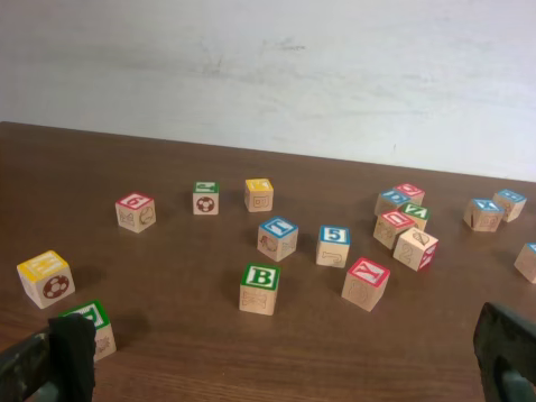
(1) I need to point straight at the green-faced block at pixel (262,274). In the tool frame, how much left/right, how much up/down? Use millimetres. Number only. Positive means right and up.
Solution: -9, -125
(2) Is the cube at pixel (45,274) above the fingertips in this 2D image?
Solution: yes
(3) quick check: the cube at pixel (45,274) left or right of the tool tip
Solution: left
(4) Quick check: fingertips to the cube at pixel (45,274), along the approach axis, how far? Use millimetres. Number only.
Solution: 170
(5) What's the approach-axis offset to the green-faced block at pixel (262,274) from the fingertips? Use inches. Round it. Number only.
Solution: 7
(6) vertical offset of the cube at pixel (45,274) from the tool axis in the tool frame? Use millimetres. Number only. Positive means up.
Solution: -112
